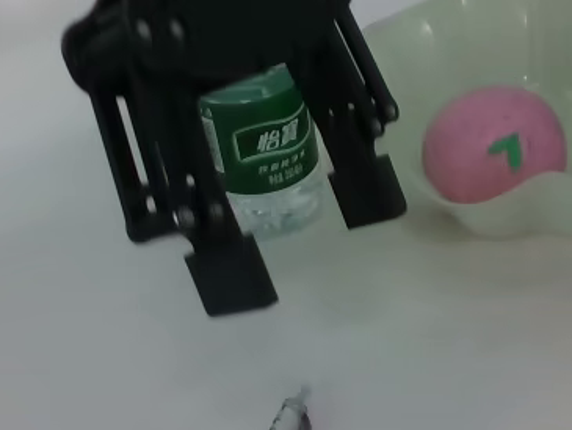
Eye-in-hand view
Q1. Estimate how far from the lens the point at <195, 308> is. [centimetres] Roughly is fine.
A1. It's about 46 centimetres away.

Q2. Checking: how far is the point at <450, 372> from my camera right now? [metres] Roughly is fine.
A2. Roughly 0.40 metres from the viewpoint.

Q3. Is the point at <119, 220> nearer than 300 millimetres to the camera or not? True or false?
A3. false

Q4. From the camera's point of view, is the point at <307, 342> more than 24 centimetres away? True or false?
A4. true

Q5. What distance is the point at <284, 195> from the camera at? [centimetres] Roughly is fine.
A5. The depth is 48 centimetres.

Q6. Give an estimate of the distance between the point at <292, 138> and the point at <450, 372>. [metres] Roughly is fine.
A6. Around 0.14 metres.

